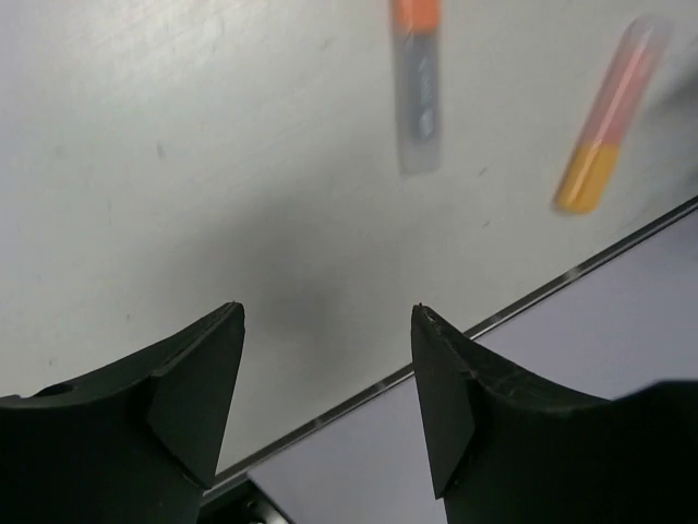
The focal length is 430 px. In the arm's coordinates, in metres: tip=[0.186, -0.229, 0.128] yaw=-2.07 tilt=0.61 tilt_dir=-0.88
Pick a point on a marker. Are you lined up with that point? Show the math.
Marker: pixel (644, 44)
Spot straight below the gripper: (284, 235)
Gap right in the image ≈ 0.212 m
Gap up in the image ≈ 0.108 m
Image right, in the arm's axes = (cos(yaw), sin(yaw)) = (cos(-2.07), sin(-2.07)) = (-0.479, -0.878)
Image up, in the arm's axes = (-sin(yaw), cos(yaw)) = (0.878, -0.479)
Move = gap right × image right + gap up × image up = 0.212 × (-0.479, -0.878) + 0.108 × (0.878, -0.479) = (-0.007, -0.238) m
Target = tip + move = (0.186, -0.229) + (-0.007, -0.238) = (0.179, -0.467) m
Length of the move = √((-0.007)² + (-0.238)²) = 0.238 m
Lined up (within 0.02 m)? 0.238 ≥ 0.02, so no
